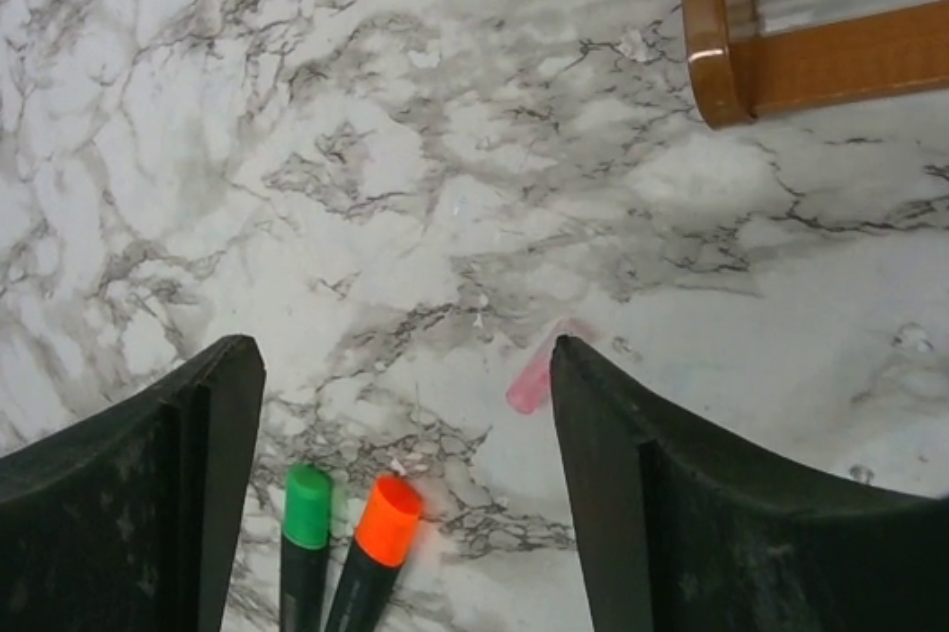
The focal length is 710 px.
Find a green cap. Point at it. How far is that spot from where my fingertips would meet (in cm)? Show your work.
Where the fingertips would meet: at (402, 353), depth: about 14.9 cm
Green cap: at (307, 485), depth: about 34.4 cm
Ahead = object depth - fingertip depth = 34.4 - 14.9 = 19.5 cm
Right of the fingertips: about -5.4 cm
Down from the fingertips: about 9.0 cm
Total distance = sqrt(ahead^2 + right^2 + down^2) = sqrt(19.5^2 + (-5.4)^2 + 9.0^2) = 22.1 cm
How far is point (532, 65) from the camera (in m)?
0.256
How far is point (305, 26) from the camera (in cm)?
32.0
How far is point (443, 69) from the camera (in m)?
0.279
